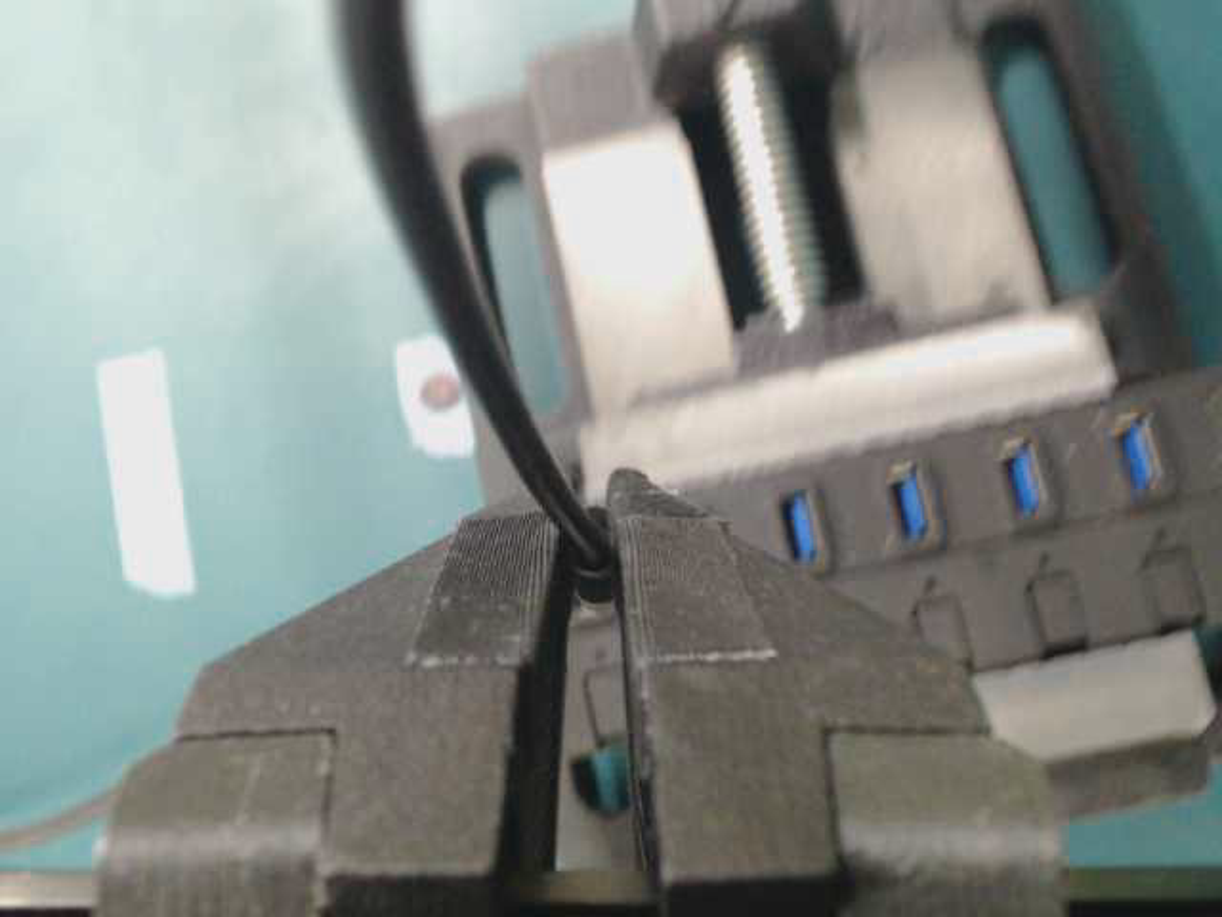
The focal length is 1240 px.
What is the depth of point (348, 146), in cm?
32.2
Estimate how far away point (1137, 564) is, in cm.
22.3
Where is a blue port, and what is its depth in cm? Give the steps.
Location: (799, 520)
Edge pixels: (794, 496), (807, 561)
Size in pixels = sqrt((807 - 794)**2 + (561 - 496)**2) = 66 px
Actual size ~ 1.3 cm
Depth = focal length * actual size / size in pixels = 1240 * 1.3 / 66 = 24.4 cm
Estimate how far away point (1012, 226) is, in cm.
26.3
